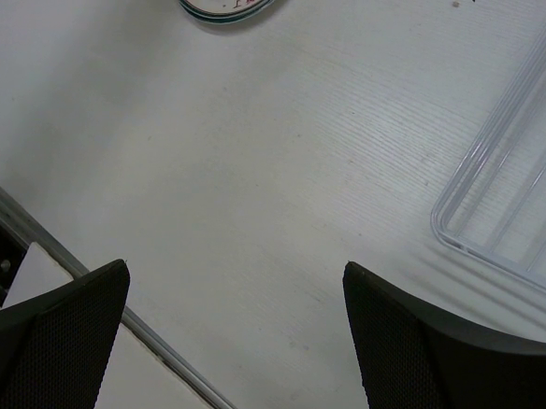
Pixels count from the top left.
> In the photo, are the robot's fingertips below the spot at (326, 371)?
no
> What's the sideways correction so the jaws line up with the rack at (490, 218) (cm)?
22.5 right
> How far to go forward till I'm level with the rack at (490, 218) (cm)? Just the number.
13.7
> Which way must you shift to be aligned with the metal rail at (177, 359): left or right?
left
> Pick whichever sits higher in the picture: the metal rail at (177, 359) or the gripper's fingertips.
the gripper's fingertips
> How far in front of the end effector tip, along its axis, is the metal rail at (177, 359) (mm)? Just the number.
77
